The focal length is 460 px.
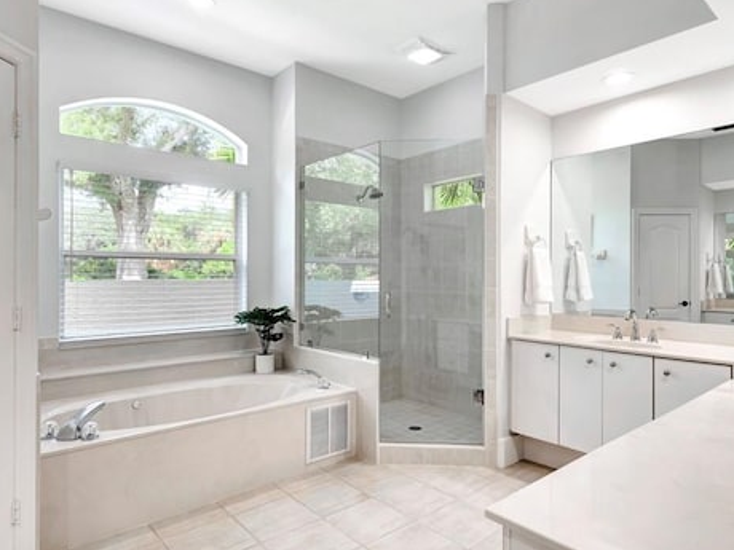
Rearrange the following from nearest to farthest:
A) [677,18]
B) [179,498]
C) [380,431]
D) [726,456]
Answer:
[726,456] < [677,18] < [179,498] < [380,431]

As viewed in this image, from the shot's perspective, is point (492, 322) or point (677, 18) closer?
point (677, 18)

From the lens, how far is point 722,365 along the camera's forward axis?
2177 millimetres

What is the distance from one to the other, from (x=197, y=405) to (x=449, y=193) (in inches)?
97.0

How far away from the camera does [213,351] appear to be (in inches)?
156

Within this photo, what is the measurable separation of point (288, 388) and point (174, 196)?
177cm

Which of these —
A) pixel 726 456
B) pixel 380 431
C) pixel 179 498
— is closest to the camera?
pixel 726 456

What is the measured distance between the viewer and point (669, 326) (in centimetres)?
284

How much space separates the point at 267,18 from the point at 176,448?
2860 millimetres

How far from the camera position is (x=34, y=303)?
205cm

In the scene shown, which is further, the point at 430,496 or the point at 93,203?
the point at 93,203

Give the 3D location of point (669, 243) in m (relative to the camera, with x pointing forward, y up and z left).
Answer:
(2.86, 0.21, -1.95)

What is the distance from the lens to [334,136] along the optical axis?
424 cm

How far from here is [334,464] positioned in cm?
325

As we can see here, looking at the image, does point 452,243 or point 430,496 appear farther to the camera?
point 452,243

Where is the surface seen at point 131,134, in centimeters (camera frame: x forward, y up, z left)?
(360, 108, 179)

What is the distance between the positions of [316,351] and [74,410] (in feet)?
5.38

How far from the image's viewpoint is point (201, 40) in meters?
3.60

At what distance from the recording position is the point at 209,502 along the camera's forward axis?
2716 mm

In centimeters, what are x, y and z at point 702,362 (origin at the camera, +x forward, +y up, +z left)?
(225, -44, -169)

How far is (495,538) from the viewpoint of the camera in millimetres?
2294

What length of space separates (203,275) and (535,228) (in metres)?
2.68

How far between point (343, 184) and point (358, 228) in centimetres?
41
